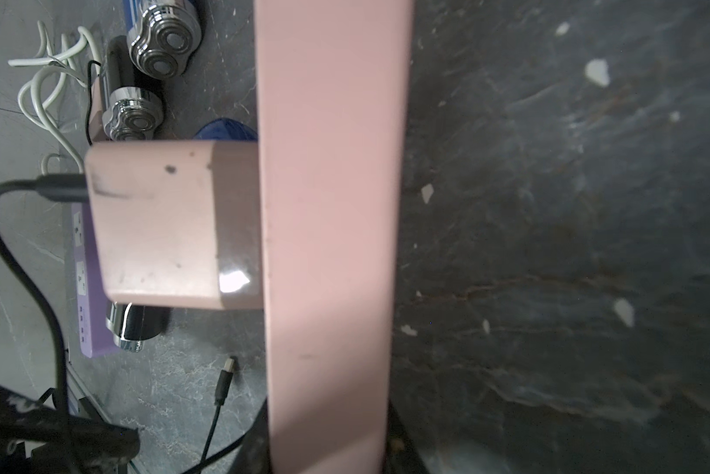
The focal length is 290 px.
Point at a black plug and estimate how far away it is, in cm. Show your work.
Position in the image: (225, 377)
Edges: (217, 404), (231, 356)
Size in the image = √((231 - 217)² + (404 - 356)²) = 50 px
Physical size ≈ 3.1 cm
Depth = focal length · physical size / size in the image = 290 · 3.1 / 50 = 18.0 cm
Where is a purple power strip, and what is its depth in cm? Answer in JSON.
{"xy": [92, 302], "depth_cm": 30.1}
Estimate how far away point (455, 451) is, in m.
0.10
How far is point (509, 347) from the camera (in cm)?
9.0
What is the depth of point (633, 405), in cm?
7.3
